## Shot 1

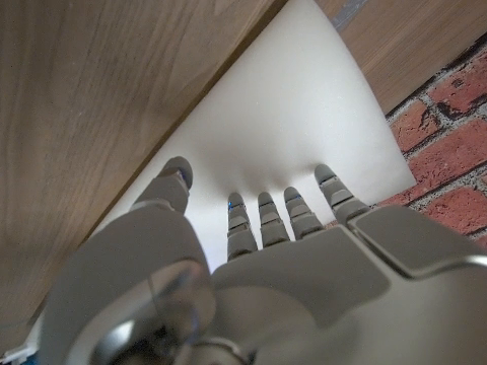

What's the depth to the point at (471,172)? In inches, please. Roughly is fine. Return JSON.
{"answer_in": 13}
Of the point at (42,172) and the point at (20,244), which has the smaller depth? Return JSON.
{"answer": "point at (42,172)"}
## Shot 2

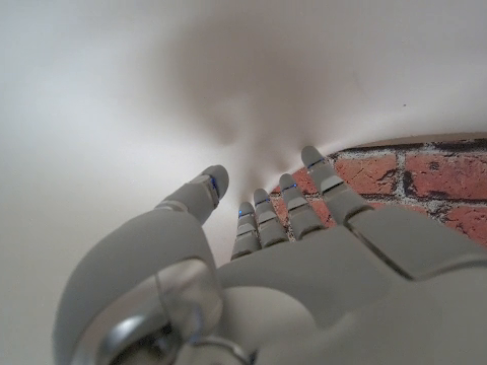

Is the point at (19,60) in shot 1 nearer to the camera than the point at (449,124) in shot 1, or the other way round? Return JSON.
{"answer": "point at (19,60) in shot 1"}
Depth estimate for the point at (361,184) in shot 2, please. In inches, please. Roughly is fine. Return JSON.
{"answer_in": 14}
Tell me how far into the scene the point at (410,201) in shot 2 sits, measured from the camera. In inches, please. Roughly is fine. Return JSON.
{"answer_in": 13}
